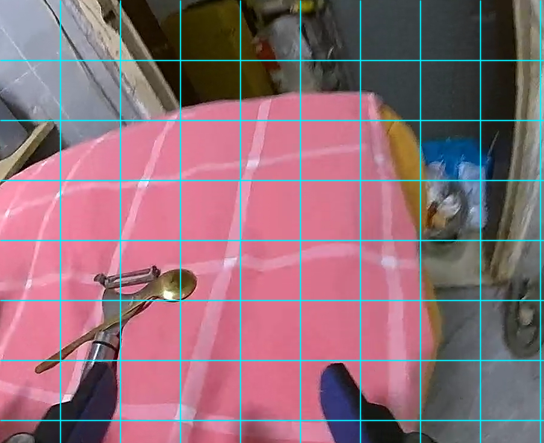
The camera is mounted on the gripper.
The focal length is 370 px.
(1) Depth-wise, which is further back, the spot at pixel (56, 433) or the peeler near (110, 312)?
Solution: The peeler near (110, 312).
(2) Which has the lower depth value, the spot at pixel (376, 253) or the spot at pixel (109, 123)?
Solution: The spot at pixel (376, 253).
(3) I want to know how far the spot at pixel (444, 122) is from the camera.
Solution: 96.5 cm.
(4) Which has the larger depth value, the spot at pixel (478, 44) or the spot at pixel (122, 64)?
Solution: The spot at pixel (478, 44).
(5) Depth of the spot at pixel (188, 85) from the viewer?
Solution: 74.4 cm.
